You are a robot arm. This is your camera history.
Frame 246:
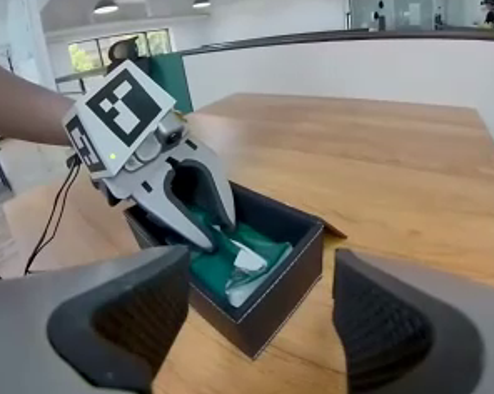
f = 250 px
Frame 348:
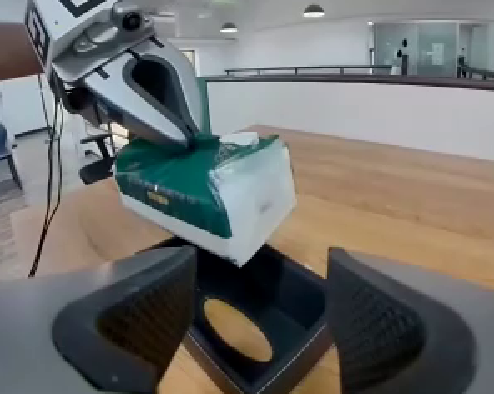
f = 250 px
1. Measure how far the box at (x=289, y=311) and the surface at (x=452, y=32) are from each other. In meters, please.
6.527 m
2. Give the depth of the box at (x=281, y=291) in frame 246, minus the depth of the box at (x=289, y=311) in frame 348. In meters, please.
-0.091 m
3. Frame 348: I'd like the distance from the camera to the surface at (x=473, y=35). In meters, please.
3.402 m
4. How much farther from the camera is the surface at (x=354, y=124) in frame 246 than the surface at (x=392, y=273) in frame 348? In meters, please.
0.584 m
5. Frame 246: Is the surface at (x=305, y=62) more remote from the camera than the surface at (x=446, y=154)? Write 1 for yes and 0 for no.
1
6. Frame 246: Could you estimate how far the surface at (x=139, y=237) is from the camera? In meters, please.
0.315 m
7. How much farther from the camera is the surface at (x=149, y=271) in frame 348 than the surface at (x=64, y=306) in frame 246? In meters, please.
0.028 m
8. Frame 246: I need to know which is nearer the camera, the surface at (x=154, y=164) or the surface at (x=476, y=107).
the surface at (x=154, y=164)
